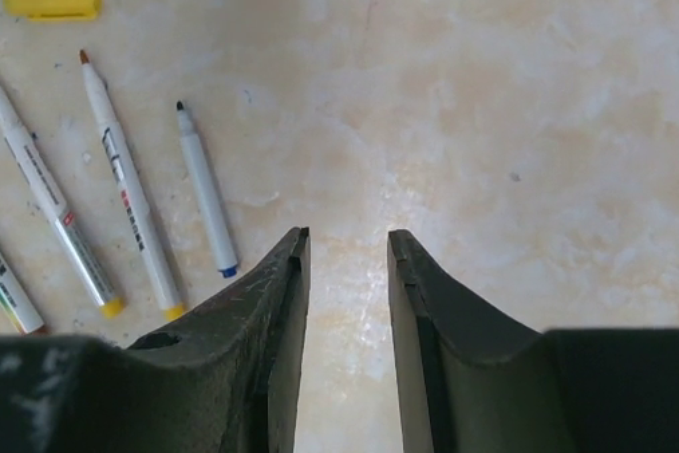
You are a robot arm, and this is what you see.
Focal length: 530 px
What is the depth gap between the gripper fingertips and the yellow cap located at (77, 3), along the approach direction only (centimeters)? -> 12.7 cm.
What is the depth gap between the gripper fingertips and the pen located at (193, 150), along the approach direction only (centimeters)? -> 8.5 cm.
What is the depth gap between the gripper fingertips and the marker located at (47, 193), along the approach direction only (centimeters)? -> 6.6 cm.
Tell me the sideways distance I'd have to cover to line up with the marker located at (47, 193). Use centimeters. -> 14.4 cm to the left.
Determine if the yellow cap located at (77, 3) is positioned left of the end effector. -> Yes.
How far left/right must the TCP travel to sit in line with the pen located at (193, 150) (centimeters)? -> 7.7 cm to the left.
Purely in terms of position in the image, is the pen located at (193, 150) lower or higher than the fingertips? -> Higher.
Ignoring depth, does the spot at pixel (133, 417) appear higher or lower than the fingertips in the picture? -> Lower.
